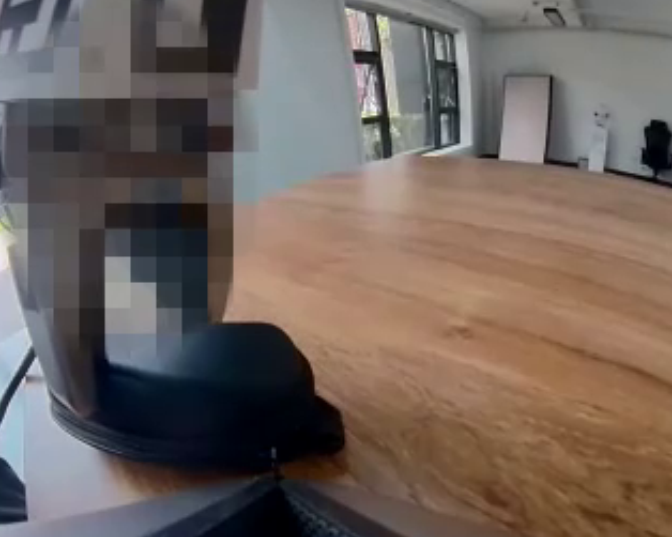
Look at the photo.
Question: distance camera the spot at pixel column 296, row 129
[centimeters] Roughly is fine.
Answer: Somewhere near 265 cm.

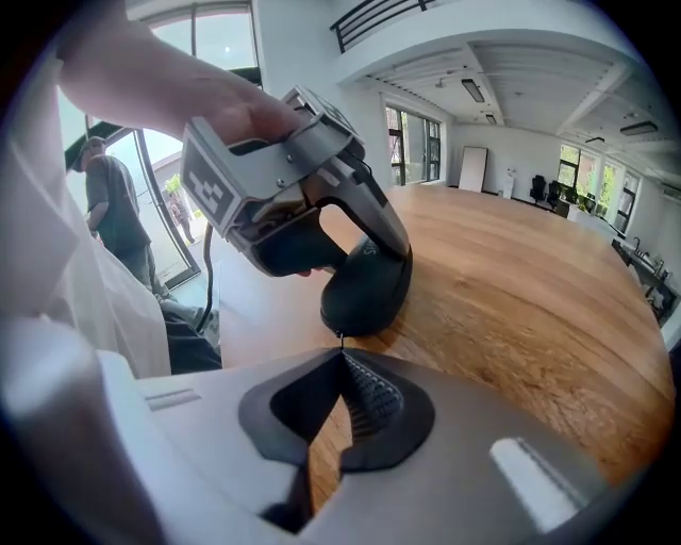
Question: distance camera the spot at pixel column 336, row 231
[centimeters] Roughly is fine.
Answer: Somewhere near 36 cm.

